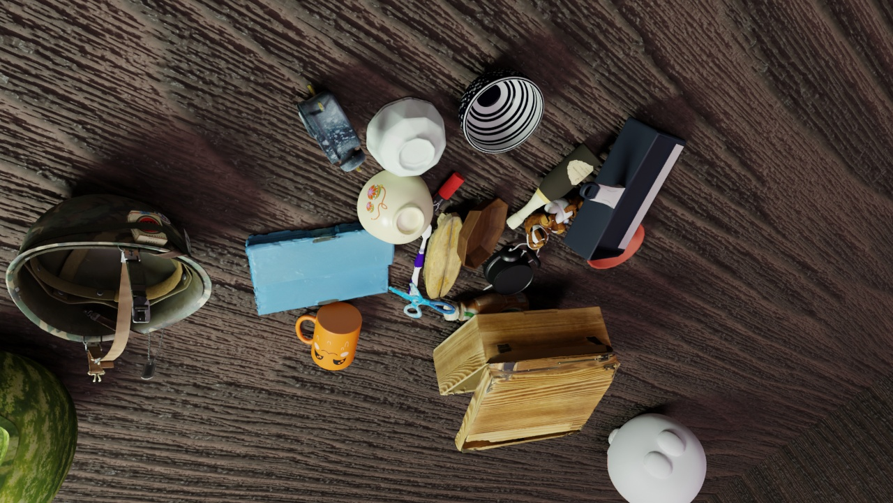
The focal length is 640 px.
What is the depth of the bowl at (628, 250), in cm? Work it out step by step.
Endpoints: (590, 266), (644, 229)
Real size ≈ 12.6 cm
Apparent size = √((644 - 590)² + (266 - 229)²) = 65 px
Depth = focal length · real size / apparent size = 640 · 12.6 / 65 = 124.1 cm
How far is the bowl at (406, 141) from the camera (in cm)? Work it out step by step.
Endpoints: (366, 136), (445, 136)
Real size ≈ 11.3 cm
Apparent size = 445 - 366 = 79 px
Depth = focal length · real size / apparent size = 640 · 11.3 / 79 = 91.5 cm
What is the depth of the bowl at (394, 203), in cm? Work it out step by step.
Endpoints: (356, 208), (433, 208)
Real size ≈ 11.6 cm
Apparent size = 433 - 356 = 77 px
Depth = focal length · real size / apparent size = 640 · 11.6 / 77 = 96.4 cm
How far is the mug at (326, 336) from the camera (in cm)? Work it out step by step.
Endpoints: (330, 303), (330, 370)
Real size ≈ 11.9 cm
Apparent size = 370 - 303 = 67 px
Depth = focal length · real size / apparent size = 640 · 11.9 / 67 = 113.7 cm
